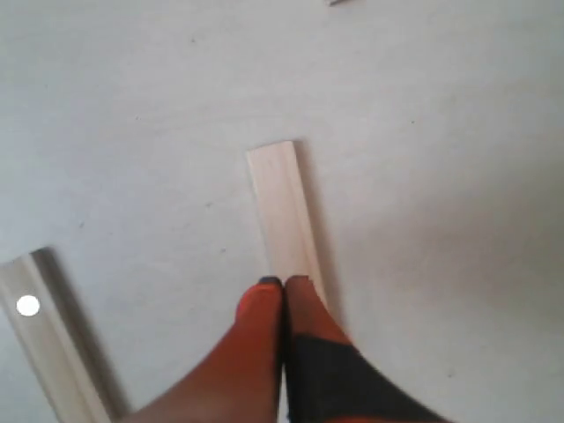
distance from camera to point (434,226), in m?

0.171 m.

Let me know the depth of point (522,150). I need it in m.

0.171 m.

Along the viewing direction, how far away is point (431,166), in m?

0.169 m.

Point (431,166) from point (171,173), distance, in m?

0.099 m.

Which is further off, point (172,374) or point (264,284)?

Point (172,374).

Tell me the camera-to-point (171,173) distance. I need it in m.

0.161 m.

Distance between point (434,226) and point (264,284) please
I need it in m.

0.089 m.

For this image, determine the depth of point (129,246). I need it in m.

0.162 m.

